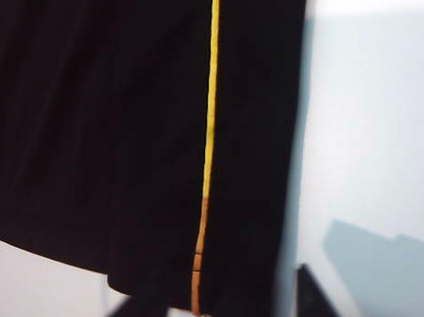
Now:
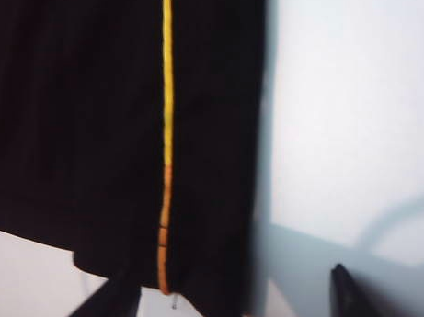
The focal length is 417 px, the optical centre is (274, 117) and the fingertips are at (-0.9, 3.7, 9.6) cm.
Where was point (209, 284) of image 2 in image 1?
[238, 305]
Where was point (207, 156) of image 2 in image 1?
[241, 191]
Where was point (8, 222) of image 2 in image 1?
[38, 245]
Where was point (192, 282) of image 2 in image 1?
[222, 304]
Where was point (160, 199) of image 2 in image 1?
[197, 228]
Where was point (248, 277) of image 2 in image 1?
[272, 301]
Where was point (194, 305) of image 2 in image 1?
out of view
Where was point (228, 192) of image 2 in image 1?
[259, 224]
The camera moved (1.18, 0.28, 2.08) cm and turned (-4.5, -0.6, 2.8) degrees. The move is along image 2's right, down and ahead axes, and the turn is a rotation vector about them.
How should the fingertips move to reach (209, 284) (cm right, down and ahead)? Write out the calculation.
In image 1: (238, 305)
Lens distortion: small
Corrected for the turn = (238, 305) rotated by (4.5, 0.6, -2.8) degrees = (252, 268)
Parallax in x = 252 − 209 = 43 px
Pixels from centre = 252 − 274 = -22 px
Depth = (focal length × move right − pixels from centre × move ahead) / parallax = (417 × 1.18 − (-22) × 2.08) / 43 = (492.06 − (-45.76)) / 43 = 537.82 / 43 = 12.5 cm
Right of the camera = (x − centre x) × depth / focal length = (209 − 274) × 12.5 / 417 = -1.9 cm
Down from the camera = (y − centre y) × depth / focal length = (284 − 117) × 12.5 / 417 = 5.0 cm
From the fingertips = (right, down, depth) − fingertips = (-1.9, 5.0, 12.5) − (-0.9, 3.7, 9.6) = (-1.0, 1.3, 2.9) cm
Would the fingertips close on that exact spot? no
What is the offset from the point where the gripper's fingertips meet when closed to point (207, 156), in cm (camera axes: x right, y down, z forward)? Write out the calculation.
In image 1: (241, 191)
Lens distortion: small
Corrected for the turn = (241, 191) rotated by (4.5, 0.6, -2.8) degrees = (249, 159)
Parallax in x = 249 − 207 = 42 px
Pixels from centre = 249 − 274 = -25 px
Depth = (focal length × move right − pixels from centre × move ahead) / parallax = (417 × 1.18 − (-25) × 2.08) / 42 = (492.06 − (-52)) / 42 = 544.06 / 42 = 13.0 cm
Right of the camera = (x − centre x) × depth / focal length = (207 − 274) × 13.0 / 417 = -2.1 cm
Down from the camera = (y − centre y) × depth / focal length = (156 − 117) × 13.0 / 417 = 1.2 cm
From the fingertips = (right, down, depth) − fingertips = (-2.1, 1.2, 13.0) − (-0.9, 3.7, 9.6) = (-1.2, -2.5, 3.4) cm
Would the fingertips close on that exact spot? no
